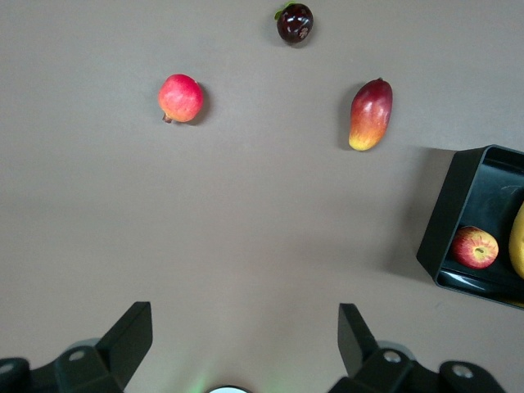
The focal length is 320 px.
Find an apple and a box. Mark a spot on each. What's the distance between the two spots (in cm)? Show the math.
Apple: at (476, 247), depth ≈ 54.6 cm
Box: at (458, 213), depth ≈ 50.5 cm
Gap across the image ≈ 8.3 cm
Depth gap = 54.6 - 50.5 = 4.1 cm
Straight-line distance = √(gap across the image² + depth gap²) = √(8.3² + 4.1²) = 9.3 cm
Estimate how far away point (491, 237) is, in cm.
54.9
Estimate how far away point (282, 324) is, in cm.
66.0
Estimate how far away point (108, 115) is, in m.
0.611
